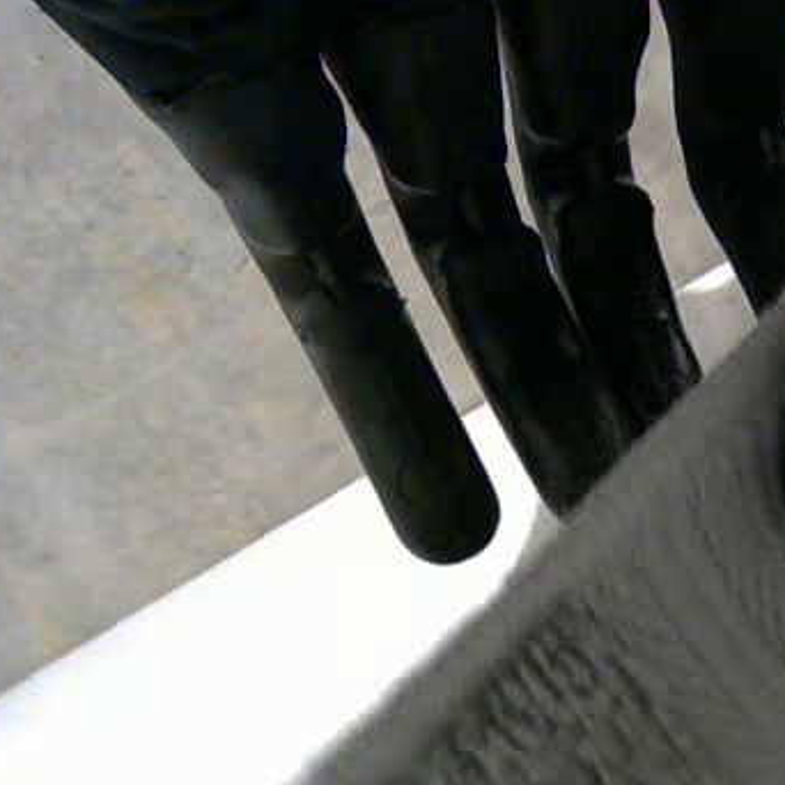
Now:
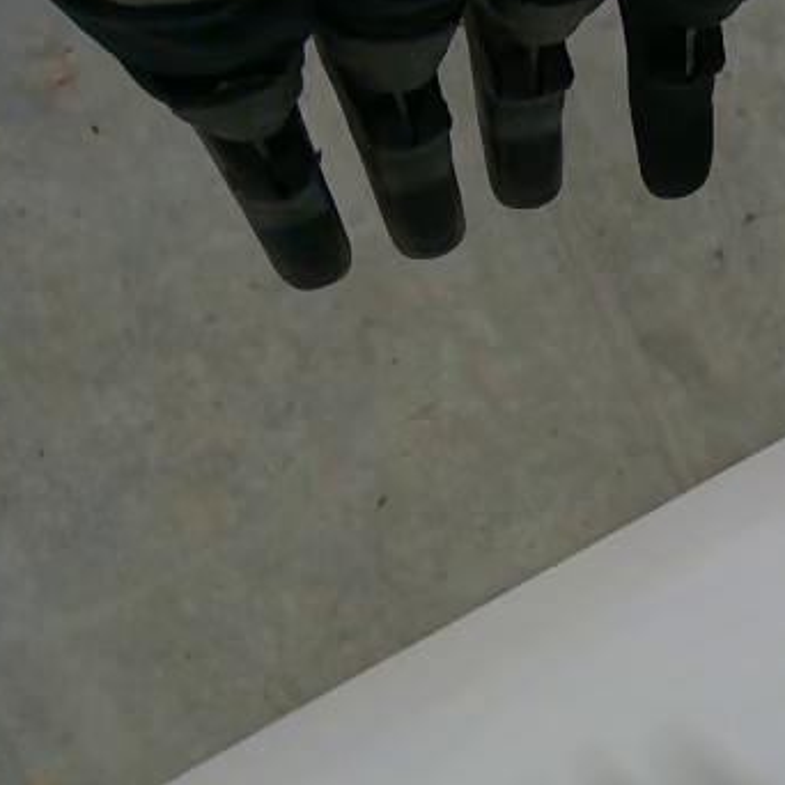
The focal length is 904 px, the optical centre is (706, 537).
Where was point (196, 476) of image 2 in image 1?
[147, 278]
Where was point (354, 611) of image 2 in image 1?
[329, 423]
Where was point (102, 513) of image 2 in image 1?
[51, 318]
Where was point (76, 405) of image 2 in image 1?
[7, 198]
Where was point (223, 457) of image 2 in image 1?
[175, 258]
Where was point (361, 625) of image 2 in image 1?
[338, 438]
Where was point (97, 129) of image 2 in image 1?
out of view
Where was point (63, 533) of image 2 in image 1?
[11, 341]
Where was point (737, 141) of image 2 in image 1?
out of view
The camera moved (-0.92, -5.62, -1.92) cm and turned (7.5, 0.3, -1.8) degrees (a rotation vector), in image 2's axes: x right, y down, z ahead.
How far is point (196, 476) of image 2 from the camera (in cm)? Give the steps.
Match in image 1: (147, 278)
Lens distortion: small
With the camera's turn undone = (147, 278) rotated by (-7.5, -0.3, 1.8) degrees = (163, 385)
Shift in y = 385 − 476 = -91 px
Pixels from centre = 385 − 537 = -152 px
Depth = (focal length × move down − pixels from centre × move ahead) ÷ shift = (904 × (-5.62) − (-152) × (-1.92)) ÷ (-91) = (-5080.48 − 291.84) ÷ (-91) = -5372.32 ÷ (-91) = 59.0 cm
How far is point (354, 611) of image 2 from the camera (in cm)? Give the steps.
Match in image 1: (329, 423)
Lens distortion: small
With the camera's turn undone = (329, 423) rotated by (-7.5, -0.3, 1.8) degrees = (329, 530)
Shift in y = 530 − 611 = -81 px
Pixels from centre = 530 − 537 = -7 px
Depth = (focal length × move down − pixels from centre × move ahead) ÷ shift = (904 × (-5.62) − (-7) × (-1.92)) ÷ (-81) = (-5080.48 − 13.44) ÷ (-81) = -5093.92 ÷ (-81) = 62.9 cm
